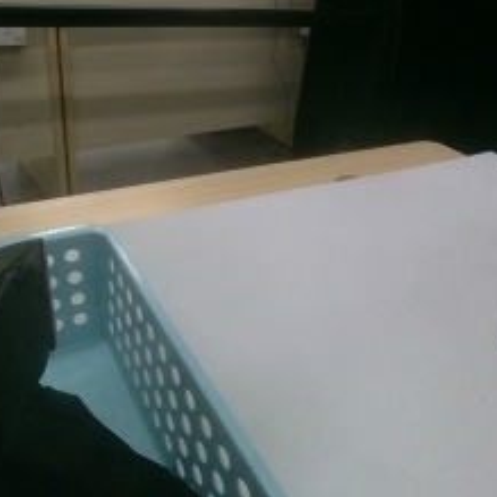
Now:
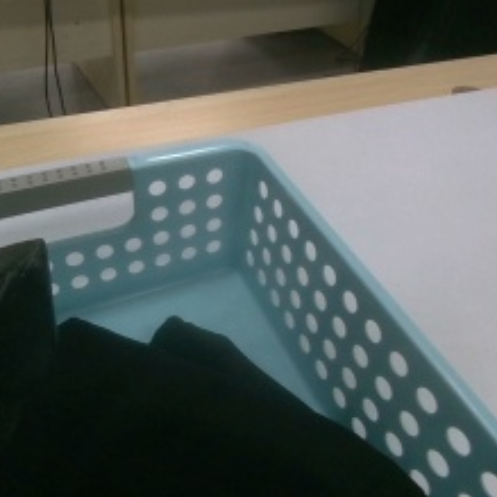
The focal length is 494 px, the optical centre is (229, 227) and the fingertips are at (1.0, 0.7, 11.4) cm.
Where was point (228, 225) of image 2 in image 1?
[91, 299]
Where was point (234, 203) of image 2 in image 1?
[95, 279]
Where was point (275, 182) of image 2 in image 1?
[117, 257]
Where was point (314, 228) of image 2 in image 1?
[139, 293]
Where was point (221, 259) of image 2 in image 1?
[89, 331]
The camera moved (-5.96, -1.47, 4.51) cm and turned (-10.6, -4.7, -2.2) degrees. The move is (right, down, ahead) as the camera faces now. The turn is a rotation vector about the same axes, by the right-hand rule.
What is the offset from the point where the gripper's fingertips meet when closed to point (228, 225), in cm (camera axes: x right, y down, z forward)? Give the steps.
Same point in image 1: (91, 299)
Lens distortion: small
Without the rotation = (91, 299) rotated by (10.6, 4.7, 2.2) degrees = (134, 202)
Parallax in x = 134 - 228 = -94 px
Pixels from centre = 134 - 229 = -95 px
Depth = (focal length × move right - pixels from centre × move ahead) / parallax = (494 × (-5.96) - (-95) × 4.51) / (-94) = (-2944.24 - (-428.45)) / (-94) = -2515.79 / (-94) = 26.8 cm
Right of the camera = (x - centre x) × depth / focal length = (228 - 229) × 26.8 / 494 = -0.1 cm
Down from the camera = (y - centre y) × depth / focal length = (225 - 227) × 26.8 / 494 = -0.1 cm
From the fingertips = (right, down, depth) - fingertips = (-0.1, -0.1, 26.8) - (1.0, 0.7, 11.4) = (-1.1, -0.8, 15.4) cm
If I closed now, would that point be between the fingertips? no
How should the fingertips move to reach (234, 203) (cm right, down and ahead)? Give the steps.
Same point in image 1: (95, 279)
Lens distortion: small
Without the rotation = (95, 279) rotated by (10.6, 4.7, 2.2) degrees = (138, 183)
Parallax in x = 138 - 234 = -96 px
Pixels from centre = 138 - 229 = -91 px
Depth = (focal length × move right - pixels from centre × move ahead) / parallax = (494 × (-5.96) - (-91) × 4.51) / (-96) = (-2944.24 - (-410.41)) / (-96) = -2533.83 / (-96) = 26.4 cm
Right of the camera = (x - centre x) × depth / focal length = (234 - 229) × 26.4 / 494 = 0.3 cm
Down from the camera = (y - centre y) × depth / focal length = (203 - 227) × 26.4 / 494 = -1.3 cm
From the fingertips = (right, down, depth) - fingertips = (0.3, -1.3, 26.4) - (1.0, 0.7, 11.4) = (-0.7, -2.0, 15.0) cm
If I closed now, would that point be between the fingertips? no
